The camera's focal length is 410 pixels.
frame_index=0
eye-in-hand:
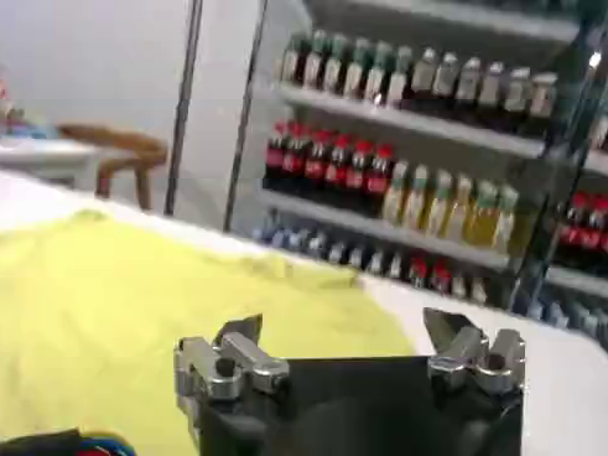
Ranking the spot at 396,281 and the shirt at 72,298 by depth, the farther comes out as the spot at 396,281.
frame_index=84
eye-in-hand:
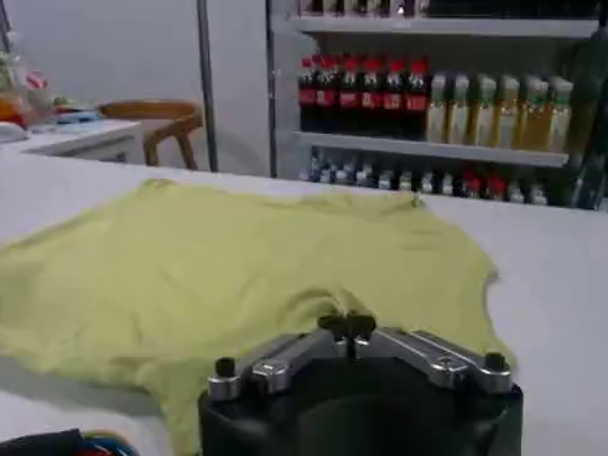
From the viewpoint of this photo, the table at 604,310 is 1.2 ft away.
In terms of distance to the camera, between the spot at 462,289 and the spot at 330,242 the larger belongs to the spot at 330,242.
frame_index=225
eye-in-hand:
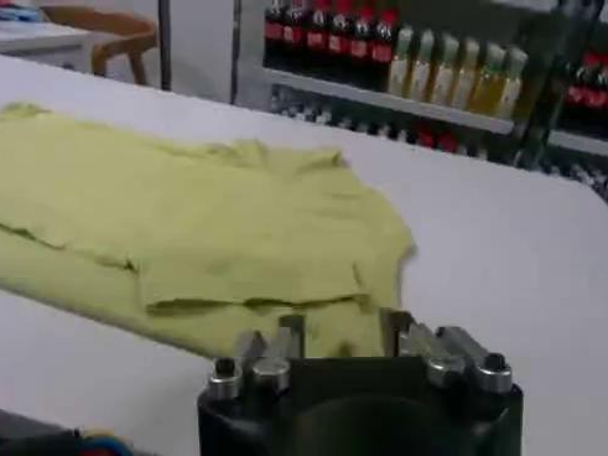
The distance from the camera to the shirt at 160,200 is 1.4 ft.
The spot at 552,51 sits 3.6 ft from the camera.
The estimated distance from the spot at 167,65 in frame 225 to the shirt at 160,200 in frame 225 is 6.4 ft.
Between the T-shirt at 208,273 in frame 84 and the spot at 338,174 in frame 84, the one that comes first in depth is the T-shirt at 208,273 in frame 84.
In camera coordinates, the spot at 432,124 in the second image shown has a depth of 4.2 ft.
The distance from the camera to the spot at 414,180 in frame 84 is 4.9 ft.
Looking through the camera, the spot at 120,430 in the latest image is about 0.7 ft away.
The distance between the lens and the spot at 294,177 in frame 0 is 4.8 ft.
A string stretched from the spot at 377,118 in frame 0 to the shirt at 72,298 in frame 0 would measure 3.6 ft.
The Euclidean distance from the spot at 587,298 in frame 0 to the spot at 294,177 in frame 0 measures 3.7 ft.
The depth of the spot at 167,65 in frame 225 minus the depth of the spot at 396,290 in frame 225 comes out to 5.8 ft.
